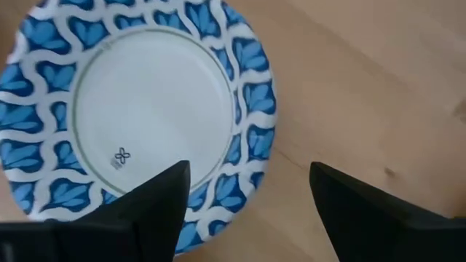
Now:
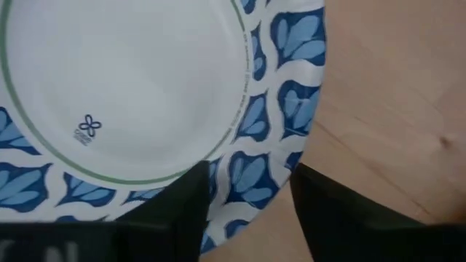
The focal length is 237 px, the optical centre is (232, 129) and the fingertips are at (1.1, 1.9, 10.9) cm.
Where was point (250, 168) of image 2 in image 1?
[227, 183]
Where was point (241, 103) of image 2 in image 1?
[228, 141]
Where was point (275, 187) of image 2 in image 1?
[243, 196]
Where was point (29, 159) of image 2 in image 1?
[80, 177]
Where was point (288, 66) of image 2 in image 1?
[252, 115]
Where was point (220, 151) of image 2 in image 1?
[211, 175]
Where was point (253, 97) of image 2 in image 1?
[234, 136]
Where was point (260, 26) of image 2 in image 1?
[237, 89]
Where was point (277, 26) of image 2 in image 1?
[245, 90]
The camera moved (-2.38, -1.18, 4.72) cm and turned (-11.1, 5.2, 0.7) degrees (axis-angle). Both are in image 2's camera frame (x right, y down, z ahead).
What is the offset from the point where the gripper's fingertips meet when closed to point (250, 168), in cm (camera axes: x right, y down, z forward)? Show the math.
Match in image 1: (227, 183)
Lens distortion: small
With the camera's turn undone = (227, 183) rotated by (11.1, -5.2, -0.7) degrees = (206, 137)
Disparity in x = 206 - 250 = -44 px
Pixels from centre = 206 - 232 = -26 px
Depth = (focal length * move right - pixels from centre * move ahead) / disparity = (237 * (-2.38) - (-26) * 4.72) / (-44) = (-564.06 - (-122.72)) / (-44) = -441.34 / (-44) = 10.0 cm
Right of the camera = (x - centre x) * depth / focal length = (250 - 232) * 10.0 / 237 = 0.8 cm
Down from the camera = (y - centre y) * depth / focal length = (168 - 129) * 10.0 / 237 = 1.6 cm
Offset = (right, down, depth) - fingertips = (0.8, 1.6, 10.0) - (1.1, 1.9, 10.9) = (-0.3, -0.3, -0.9) cm
Is that point where the fingertips would close? yes
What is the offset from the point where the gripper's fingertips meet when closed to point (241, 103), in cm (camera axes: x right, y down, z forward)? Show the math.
Match in image 1: (228, 141)
Lens distortion: small
With the camera's turn undone = (228, 141) rotated by (11.1, -5.2, -0.7) degrees = (206, 95)
Disparity in x = 206 - 241 = -35 px
Pixels from centre = 206 - 232 = -26 px
Depth = (focal length * move right - pixels from centre * move ahead) / disparity = (237 * (-2.38) - (-26) * 4.72) / (-35) = (-564.06 - (-122.72)) / (-35) = -441.34 / (-35) = 12.6 cm
Right of the camera = (x - centre x) * depth / focal length = (241 - 232) * 12.6 / 237 = 0.5 cm
Down from the camera = (y - centre y) * depth / focal length = (103 - 129) * 12.6 / 237 = -1.4 cm
Offset = (right, down, depth) - fingertips = (0.5, -1.4, 12.6) - (1.1, 1.9, 10.9) = (-0.6, -3.3, 1.7) cm
Is that point where the fingertips would close? no
